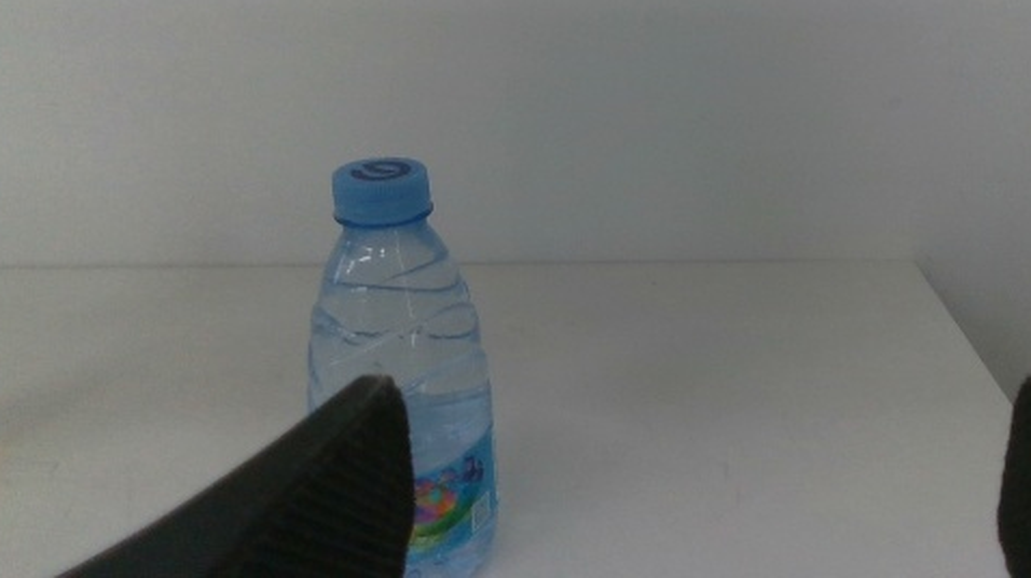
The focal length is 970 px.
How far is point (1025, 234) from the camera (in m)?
0.66
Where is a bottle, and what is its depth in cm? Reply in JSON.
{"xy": [395, 326], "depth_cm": 32.4}
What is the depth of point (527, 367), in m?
0.53
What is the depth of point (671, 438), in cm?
46.3
